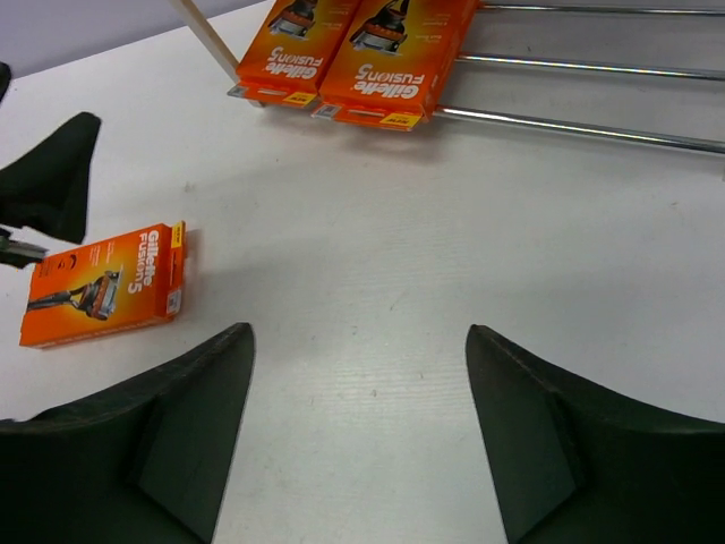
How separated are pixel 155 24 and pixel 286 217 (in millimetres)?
393

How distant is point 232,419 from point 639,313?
286mm

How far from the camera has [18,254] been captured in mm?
251

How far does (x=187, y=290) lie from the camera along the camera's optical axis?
1.427ft

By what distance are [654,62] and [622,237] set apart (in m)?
0.156

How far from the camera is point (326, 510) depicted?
32.3 cm

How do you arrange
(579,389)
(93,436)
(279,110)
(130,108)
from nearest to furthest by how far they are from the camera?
(93,436), (579,389), (279,110), (130,108)

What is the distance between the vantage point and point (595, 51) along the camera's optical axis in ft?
1.239

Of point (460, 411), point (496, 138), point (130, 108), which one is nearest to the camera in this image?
point (460, 411)

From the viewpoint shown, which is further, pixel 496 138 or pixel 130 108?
pixel 130 108

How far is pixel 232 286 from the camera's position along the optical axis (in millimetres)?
419

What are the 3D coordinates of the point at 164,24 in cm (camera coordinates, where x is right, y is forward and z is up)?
(-26.6, 60.1, 33.5)

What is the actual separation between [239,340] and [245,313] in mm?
281

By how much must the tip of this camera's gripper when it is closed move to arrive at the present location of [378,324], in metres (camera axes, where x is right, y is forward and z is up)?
(0.018, 0.210, -0.025)

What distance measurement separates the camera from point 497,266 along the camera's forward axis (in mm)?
343

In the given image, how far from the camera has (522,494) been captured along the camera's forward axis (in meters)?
0.094

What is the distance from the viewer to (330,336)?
370 millimetres

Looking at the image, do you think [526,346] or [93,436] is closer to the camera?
[93,436]

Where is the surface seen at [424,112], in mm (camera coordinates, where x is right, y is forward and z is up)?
(51, 355, 126)

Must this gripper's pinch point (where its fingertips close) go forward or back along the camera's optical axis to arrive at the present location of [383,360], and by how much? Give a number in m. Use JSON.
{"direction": "forward", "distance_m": 0.198}

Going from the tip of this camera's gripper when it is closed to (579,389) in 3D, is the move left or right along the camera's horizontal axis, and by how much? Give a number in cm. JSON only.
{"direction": "right", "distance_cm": 4.6}

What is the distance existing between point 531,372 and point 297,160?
0.386 metres

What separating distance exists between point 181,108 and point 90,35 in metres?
0.231

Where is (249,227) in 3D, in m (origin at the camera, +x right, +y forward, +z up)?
(-0.108, 0.436, 0.042)

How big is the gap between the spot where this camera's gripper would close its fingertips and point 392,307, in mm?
213

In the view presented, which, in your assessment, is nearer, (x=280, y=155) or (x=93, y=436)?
(x=93, y=436)

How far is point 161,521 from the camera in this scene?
0.272 feet
